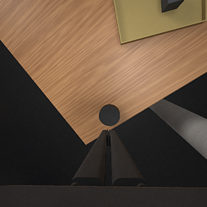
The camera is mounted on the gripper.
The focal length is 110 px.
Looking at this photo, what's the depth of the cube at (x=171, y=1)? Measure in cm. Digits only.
16.9
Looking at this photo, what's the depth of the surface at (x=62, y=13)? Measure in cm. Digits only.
21.8
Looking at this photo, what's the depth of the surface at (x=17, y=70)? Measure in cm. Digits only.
106.4
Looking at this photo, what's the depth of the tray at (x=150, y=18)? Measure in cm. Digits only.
19.9
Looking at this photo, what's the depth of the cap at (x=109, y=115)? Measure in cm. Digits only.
23.7
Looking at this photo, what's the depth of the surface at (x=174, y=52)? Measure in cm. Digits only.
20.9
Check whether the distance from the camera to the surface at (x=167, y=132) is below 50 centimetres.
No
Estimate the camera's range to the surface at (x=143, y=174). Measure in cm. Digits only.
117.4
